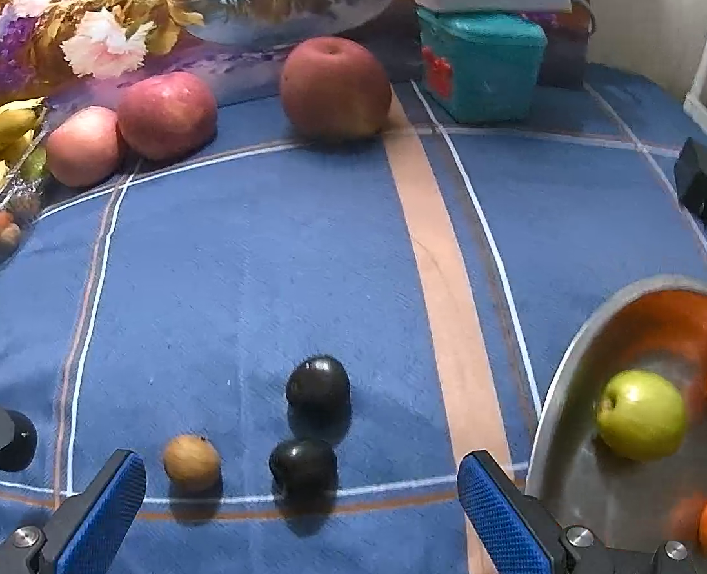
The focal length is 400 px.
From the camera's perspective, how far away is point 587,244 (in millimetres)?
214

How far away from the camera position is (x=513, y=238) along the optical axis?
216 millimetres

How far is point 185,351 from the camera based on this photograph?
0.19 metres

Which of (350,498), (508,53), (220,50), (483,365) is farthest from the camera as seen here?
(220,50)

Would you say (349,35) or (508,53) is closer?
(508,53)

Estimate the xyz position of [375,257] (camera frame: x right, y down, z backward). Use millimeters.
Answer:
(12, -16, -210)

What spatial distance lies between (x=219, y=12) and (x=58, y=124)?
177 mm

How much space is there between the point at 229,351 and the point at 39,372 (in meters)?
0.13

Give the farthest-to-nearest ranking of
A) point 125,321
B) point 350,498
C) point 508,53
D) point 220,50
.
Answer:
point 220,50
point 508,53
point 125,321
point 350,498

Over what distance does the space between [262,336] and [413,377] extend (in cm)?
7.5

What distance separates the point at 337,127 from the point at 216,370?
17.2 centimetres

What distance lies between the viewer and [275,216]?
23.1 centimetres

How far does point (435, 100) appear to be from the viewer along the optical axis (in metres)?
0.30

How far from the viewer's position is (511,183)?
0.791 feet

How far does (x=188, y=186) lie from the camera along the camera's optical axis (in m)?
0.26

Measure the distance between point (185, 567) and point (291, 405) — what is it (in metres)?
0.09

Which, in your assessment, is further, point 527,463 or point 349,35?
point 349,35

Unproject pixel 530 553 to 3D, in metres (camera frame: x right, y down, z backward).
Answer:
(0.040, 0.054, -0.064)

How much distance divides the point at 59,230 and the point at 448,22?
0.33 meters

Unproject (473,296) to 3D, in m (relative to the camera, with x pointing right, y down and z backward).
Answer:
(0.061, 0.004, -0.195)

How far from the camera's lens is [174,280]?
212 mm

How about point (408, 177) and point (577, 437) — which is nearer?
point (577, 437)

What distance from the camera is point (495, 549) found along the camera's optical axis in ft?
0.26
